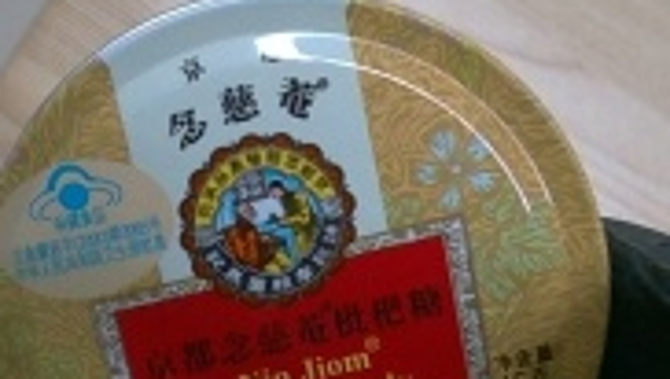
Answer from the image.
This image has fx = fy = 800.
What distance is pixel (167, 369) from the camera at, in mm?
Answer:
Roughly 72 millimetres from the viewpoint.
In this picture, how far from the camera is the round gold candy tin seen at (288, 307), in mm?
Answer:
Estimated at 74 millimetres.
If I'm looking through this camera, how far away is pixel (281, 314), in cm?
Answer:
Roughly 7.3 centimetres from the viewpoint.
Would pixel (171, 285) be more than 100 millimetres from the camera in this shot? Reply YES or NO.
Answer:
NO
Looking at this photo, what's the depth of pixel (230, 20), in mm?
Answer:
Its depth is about 70 millimetres.
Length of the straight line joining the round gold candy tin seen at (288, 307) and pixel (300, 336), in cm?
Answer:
0.3 centimetres
